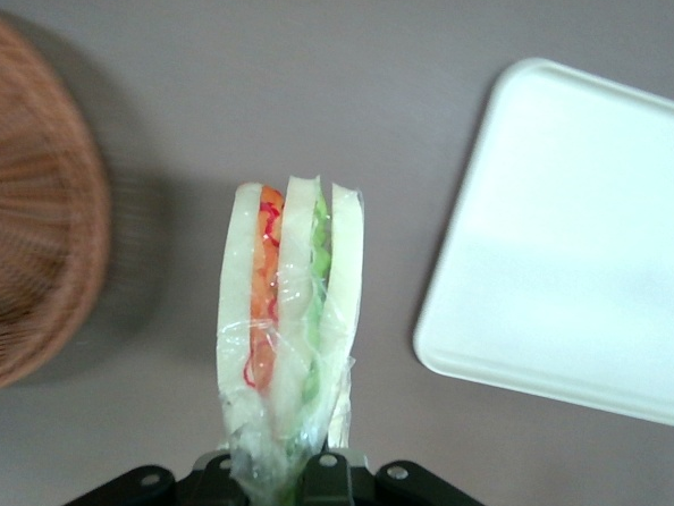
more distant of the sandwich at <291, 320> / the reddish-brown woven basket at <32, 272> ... The reddish-brown woven basket
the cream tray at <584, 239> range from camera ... 0.367 m
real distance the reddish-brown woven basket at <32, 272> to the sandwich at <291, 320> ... 0.308 m
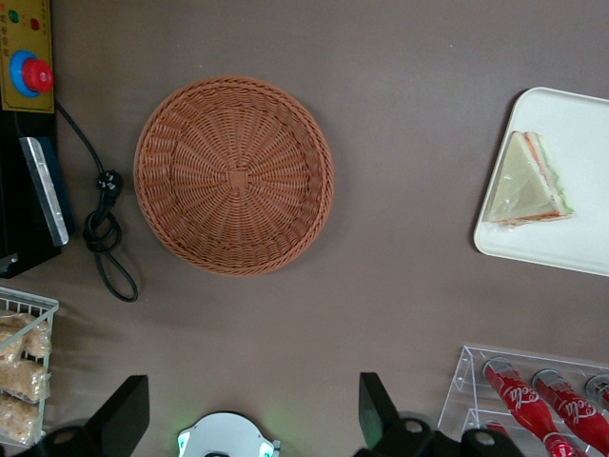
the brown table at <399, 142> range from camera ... 0.571 m
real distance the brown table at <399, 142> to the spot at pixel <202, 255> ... 0.354 m
